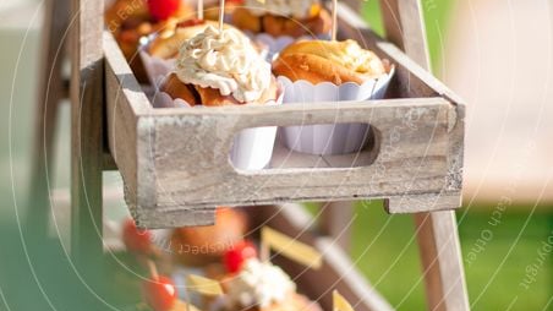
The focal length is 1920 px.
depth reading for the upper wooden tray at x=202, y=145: 106 cm
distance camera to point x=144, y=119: 105 cm
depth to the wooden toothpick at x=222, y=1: 113 cm
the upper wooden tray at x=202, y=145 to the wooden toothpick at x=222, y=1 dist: 11 cm
